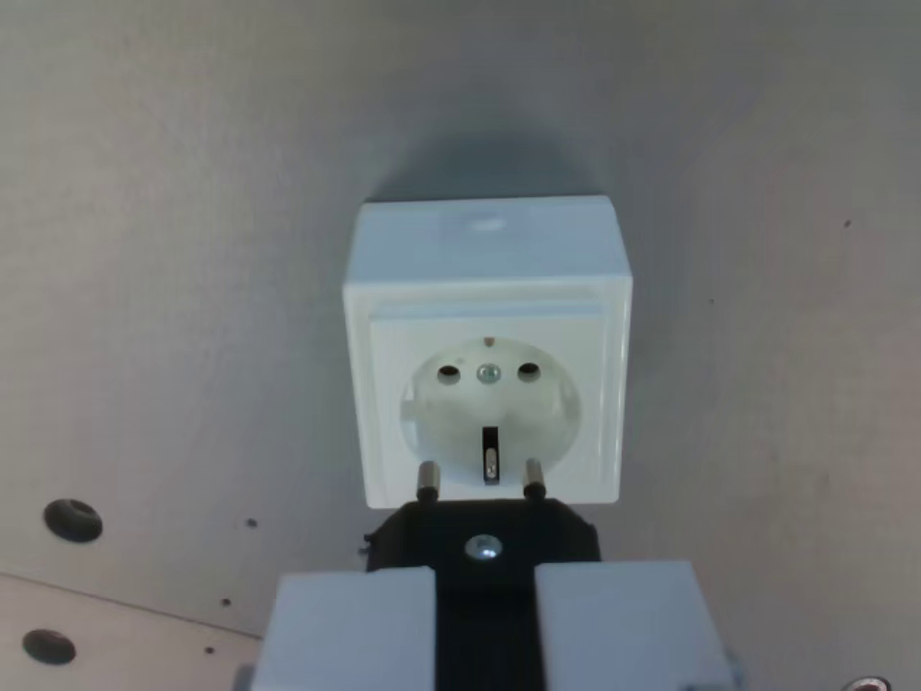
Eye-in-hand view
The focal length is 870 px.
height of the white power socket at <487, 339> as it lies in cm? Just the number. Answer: 4.9
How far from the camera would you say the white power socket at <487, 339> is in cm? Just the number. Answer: 19.5
